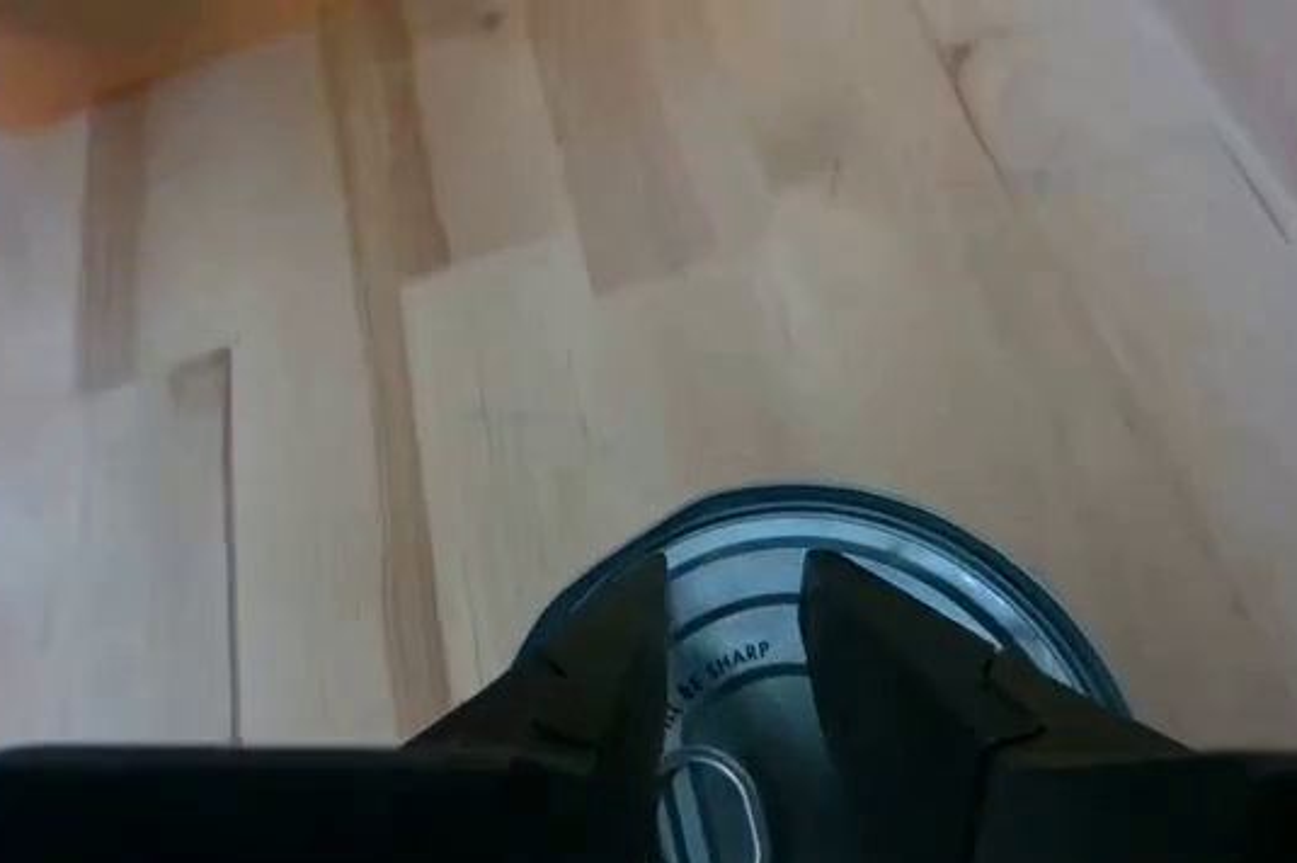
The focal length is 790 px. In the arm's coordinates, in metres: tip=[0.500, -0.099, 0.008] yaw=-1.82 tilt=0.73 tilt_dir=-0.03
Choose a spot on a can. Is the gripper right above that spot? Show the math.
Can: at (743, 709)
Where the gripper would land: (751, 594)
Offset right in the image ~ -0.002 m
Offset up in the image ~ -0.017 m
Image right, in the arm's axes = (cos(yaw), sin(yaw)) = (cos(-1.82), sin(-1.82)) = (-0.247, -0.969)
Image up, in the arm's axes = (-sin(yaw), cos(yaw)) = (0.969, -0.247)
Move = offset right * image right + offset up * image up = -0.002 * (-0.247, -0.969) + (-0.017) * (0.969, -0.247) = (-0.016, 0.006) m
Goal = tip + move = (0.500, -0.099) + (-0.016, 0.006) = (0.484, -0.093) m
Length of the move = sqrt((-0.016)**2 + 0.006**2) = 0.017 m
Lined up (within 0.02 m)? 0.017 < 0.02, so yes
